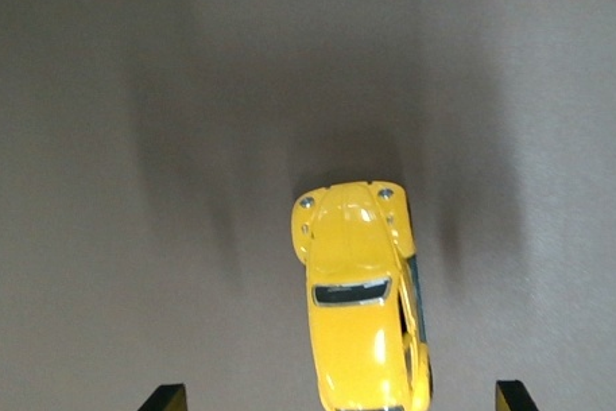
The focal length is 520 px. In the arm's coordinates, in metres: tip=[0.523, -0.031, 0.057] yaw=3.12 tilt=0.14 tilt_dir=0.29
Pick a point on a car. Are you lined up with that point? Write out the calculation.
Car: pixel (360, 305)
Where the gripper would land: (353, 361)
Error right in the image ~ 0.003 m
Error up in the image ~ 0.021 m
Image right, in the arm's axes = (cos(yaw), sin(yaw)) = (cos(3.12), sin(3.12)) = (-1.000, 0.022)
Image up, in the arm's axes = (-sin(yaw), cos(yaw)) = (-0.022, -1.000)
Move = error right * image right + error up * image up = 0.003 * (-1.000, 0.022) + 0.021 * (-0.022, -1.000) = (-0.003, -0.021) m
Target = tip + move = (0.523, -0.031) + (-0.003, -0.021) = (0.520, -0.052) m
Length of the move = sqrt((-0.003)**2 + (-0.021)**2) = 0.021 m
Lined up (within 0.02 m)? 0.021 >= 0.02, so no
